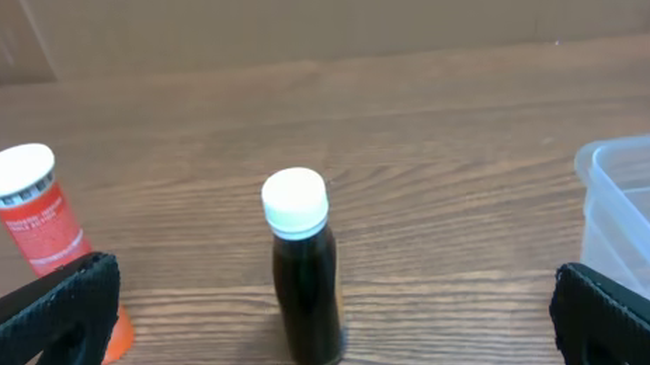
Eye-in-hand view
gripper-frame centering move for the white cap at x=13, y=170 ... Left by 146 mm; down by 39 mm.
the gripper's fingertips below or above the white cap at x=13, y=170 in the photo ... Below.
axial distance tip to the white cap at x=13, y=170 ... 103 mm.
